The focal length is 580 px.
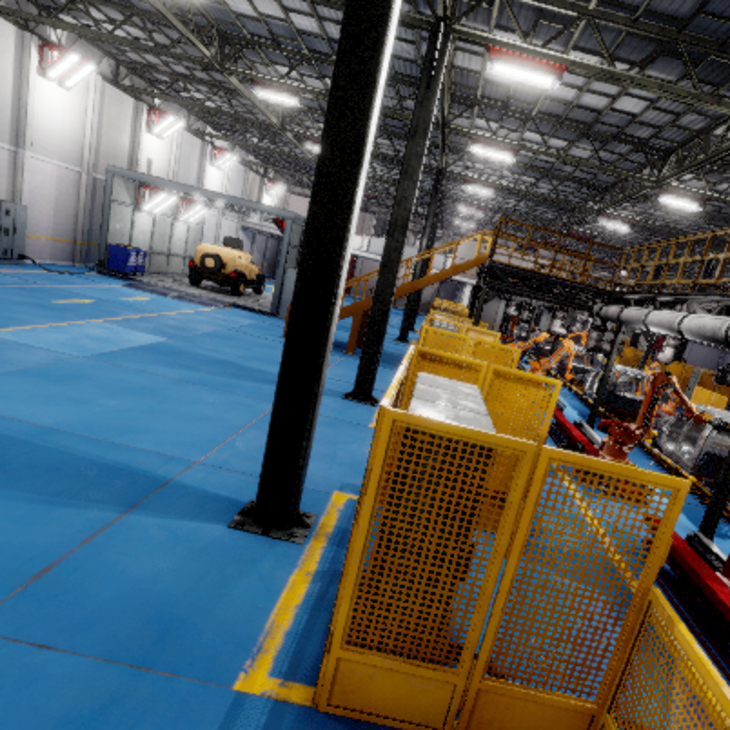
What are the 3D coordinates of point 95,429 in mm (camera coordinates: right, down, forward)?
(-3731, 973, 8575)

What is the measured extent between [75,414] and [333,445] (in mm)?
3878

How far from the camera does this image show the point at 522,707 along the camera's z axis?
12.3 feet

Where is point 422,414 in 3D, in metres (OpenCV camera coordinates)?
(0.39, 0.35, 3.83)

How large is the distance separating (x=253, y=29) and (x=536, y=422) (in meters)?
17.3

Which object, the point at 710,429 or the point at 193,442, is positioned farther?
the point at 710,429

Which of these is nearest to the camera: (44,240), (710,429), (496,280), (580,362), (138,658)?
(138,658)

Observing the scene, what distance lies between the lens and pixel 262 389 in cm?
1303

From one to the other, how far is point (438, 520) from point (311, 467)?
533cm

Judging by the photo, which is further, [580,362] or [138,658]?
[580,362]

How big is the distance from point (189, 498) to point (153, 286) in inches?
840

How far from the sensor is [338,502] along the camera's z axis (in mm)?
7689

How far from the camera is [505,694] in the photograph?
3708 millimetres

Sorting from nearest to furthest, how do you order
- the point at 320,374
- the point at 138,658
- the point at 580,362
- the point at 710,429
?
the point at 138,658 → the point at 320,374 → the point at 710,429 → the point at 580,362

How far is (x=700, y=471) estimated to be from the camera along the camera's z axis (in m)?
12.1

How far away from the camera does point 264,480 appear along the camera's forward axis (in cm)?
646

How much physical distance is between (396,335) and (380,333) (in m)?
18.3

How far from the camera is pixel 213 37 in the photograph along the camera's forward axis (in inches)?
806

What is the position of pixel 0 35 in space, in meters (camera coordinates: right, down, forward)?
(-12.02, -10.81, 22.62)

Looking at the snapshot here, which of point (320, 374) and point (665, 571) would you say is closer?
point (320, 374)

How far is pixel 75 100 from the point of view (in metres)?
26.9

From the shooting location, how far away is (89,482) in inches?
271

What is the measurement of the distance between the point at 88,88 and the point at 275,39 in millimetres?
11545
